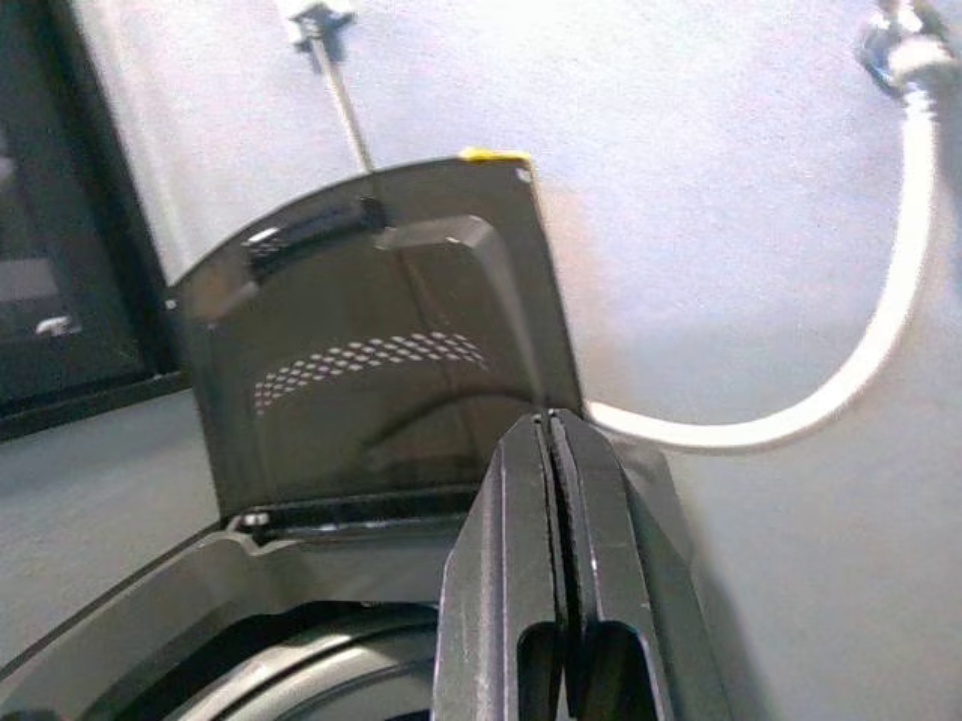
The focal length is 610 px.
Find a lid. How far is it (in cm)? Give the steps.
Pixel: (372, 331)
Endpoints: (339, 186), (411, 497)
Size in pixels = √((411 − 339)² + (497 − 186)²) = 319 px
True size ≈ 27.9 cm
Depth = focal length × true size / size in pixels = 610 × 27.9 / 319 = 53.4 cm
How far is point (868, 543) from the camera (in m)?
0.54
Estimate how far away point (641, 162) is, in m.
0.55
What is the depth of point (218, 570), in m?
0.59
